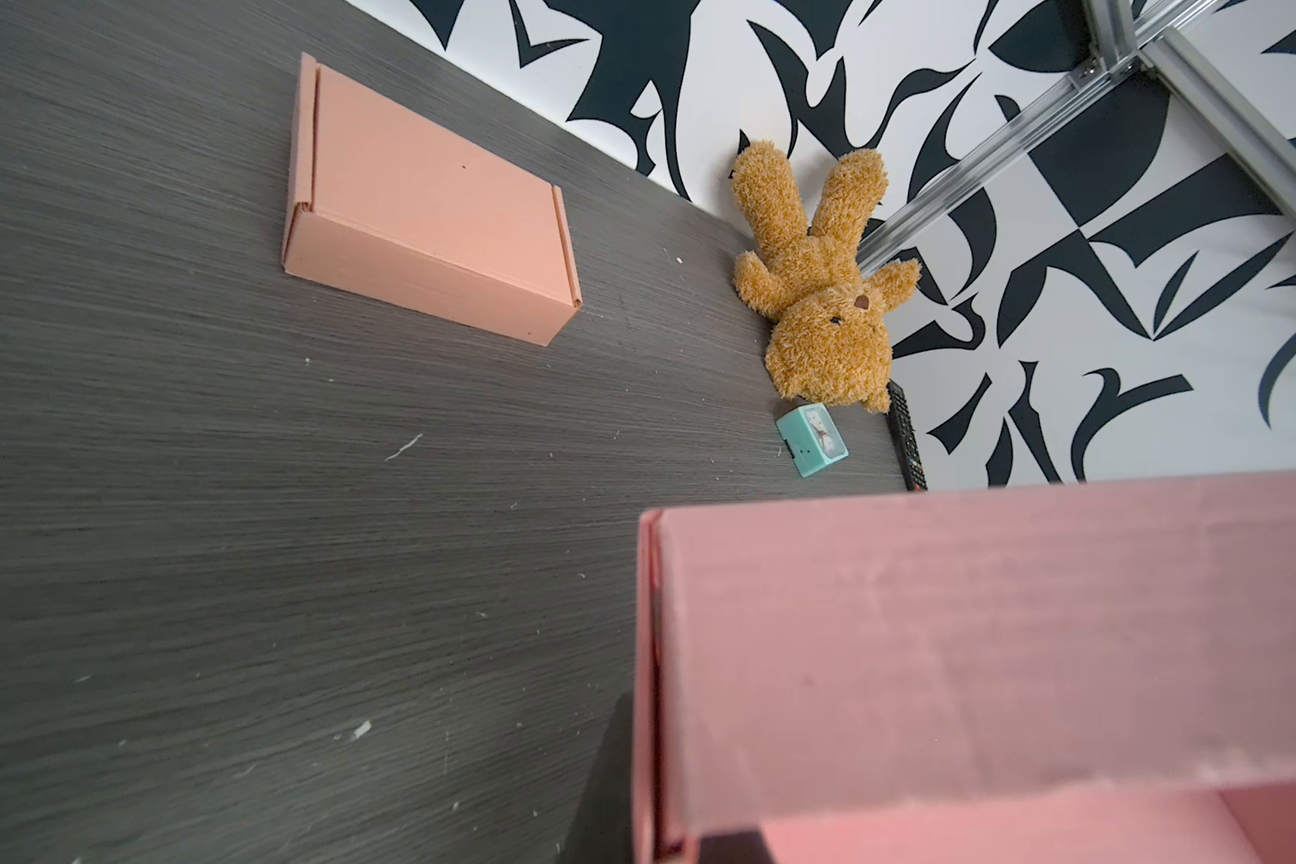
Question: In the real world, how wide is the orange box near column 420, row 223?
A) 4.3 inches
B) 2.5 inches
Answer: A

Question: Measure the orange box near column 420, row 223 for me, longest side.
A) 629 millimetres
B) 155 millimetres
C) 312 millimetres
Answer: B

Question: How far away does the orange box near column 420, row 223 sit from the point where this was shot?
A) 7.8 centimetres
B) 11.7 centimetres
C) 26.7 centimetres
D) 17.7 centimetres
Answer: C

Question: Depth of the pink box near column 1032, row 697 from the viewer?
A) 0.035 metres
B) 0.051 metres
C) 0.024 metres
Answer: B

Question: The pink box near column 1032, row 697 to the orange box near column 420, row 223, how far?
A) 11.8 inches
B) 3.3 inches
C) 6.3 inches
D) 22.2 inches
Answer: A

